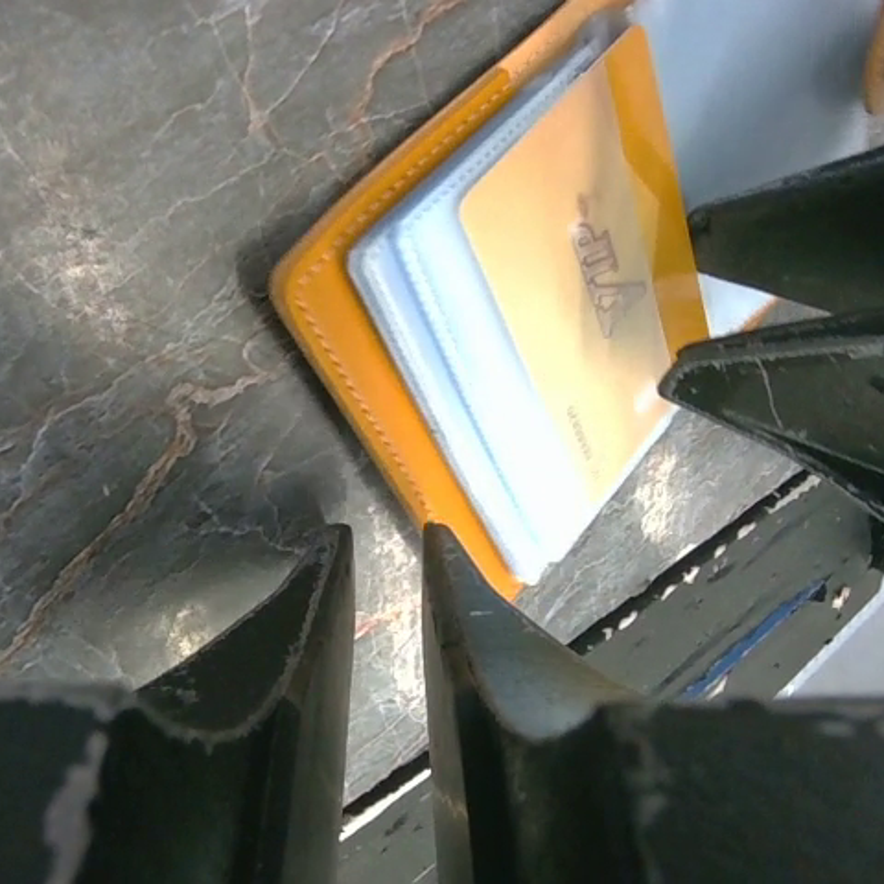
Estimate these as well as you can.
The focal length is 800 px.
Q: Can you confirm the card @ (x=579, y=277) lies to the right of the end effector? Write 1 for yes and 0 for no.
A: 1
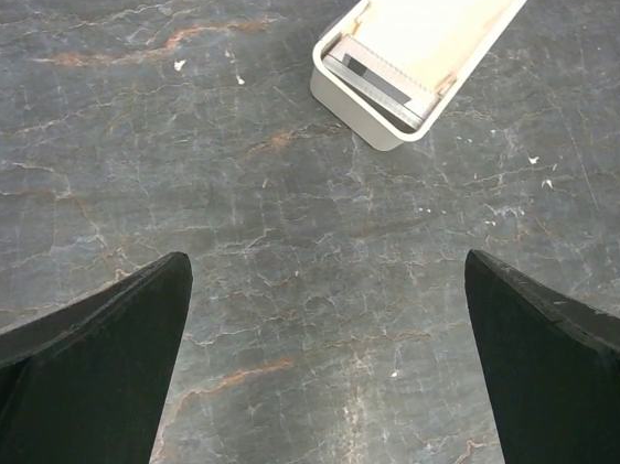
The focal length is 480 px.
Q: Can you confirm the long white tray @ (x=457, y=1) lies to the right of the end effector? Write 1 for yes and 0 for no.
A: 1
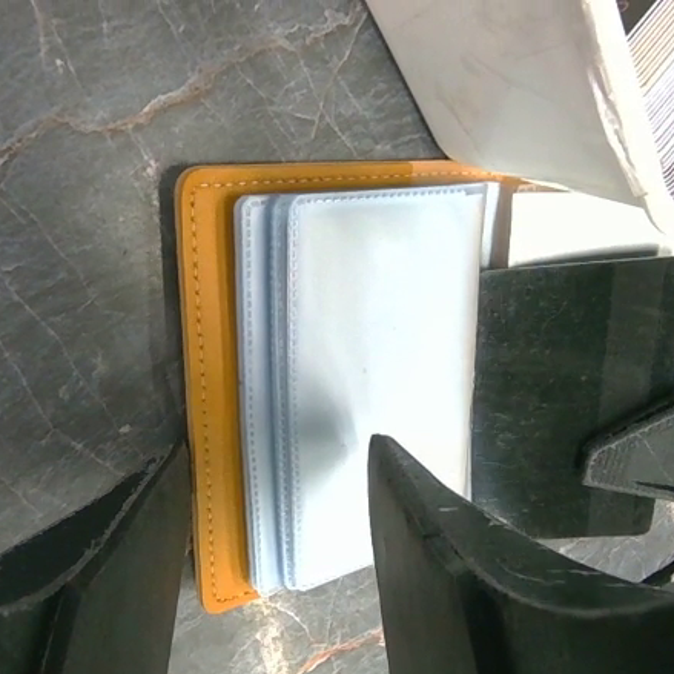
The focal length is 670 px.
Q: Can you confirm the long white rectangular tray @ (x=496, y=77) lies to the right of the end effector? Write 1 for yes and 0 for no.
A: 1
